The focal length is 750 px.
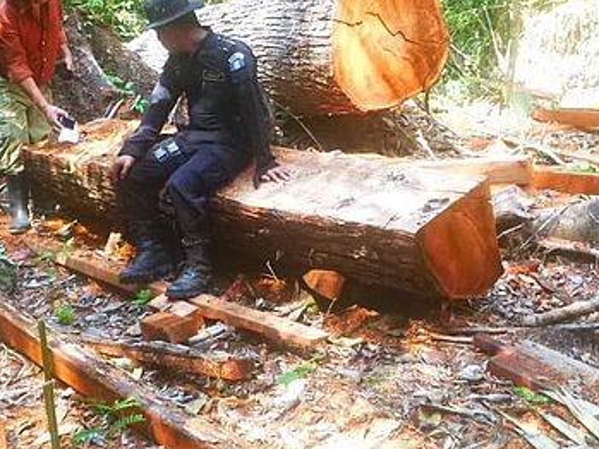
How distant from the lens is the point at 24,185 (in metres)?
5.58

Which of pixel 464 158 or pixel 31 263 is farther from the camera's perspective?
pixel 464 158

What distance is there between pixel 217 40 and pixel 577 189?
2767 mm

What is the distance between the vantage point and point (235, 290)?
435 centimetres

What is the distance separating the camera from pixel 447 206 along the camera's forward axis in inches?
138

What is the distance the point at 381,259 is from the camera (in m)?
3.59

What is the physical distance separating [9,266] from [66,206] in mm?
1068

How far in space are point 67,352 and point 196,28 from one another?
211cm

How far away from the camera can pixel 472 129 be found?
749 cm

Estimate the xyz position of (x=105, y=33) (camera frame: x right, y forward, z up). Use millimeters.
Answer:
(-1997, 7471, 1968)

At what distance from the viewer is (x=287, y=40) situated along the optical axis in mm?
5504

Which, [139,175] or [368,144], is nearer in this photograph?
[139,175]

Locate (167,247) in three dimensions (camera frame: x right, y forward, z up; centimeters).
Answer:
(-82, 460, -14)

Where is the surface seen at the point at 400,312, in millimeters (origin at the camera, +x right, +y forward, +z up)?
(517, 3895, -449)

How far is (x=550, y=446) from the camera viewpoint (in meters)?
2.68

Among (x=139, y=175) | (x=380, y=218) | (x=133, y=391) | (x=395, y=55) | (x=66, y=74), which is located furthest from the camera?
(x=66, y=74)

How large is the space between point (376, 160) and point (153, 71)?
3948mm

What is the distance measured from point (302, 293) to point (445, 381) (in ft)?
3.74

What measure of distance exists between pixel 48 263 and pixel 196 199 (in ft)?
4.41

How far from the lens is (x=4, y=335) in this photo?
3665mm

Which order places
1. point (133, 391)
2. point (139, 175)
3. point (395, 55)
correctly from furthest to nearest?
1. point (395, 55)
2. point (139, 175)
3. point (133, 391)

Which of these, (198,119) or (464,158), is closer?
(198,119)

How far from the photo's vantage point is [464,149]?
6438mm
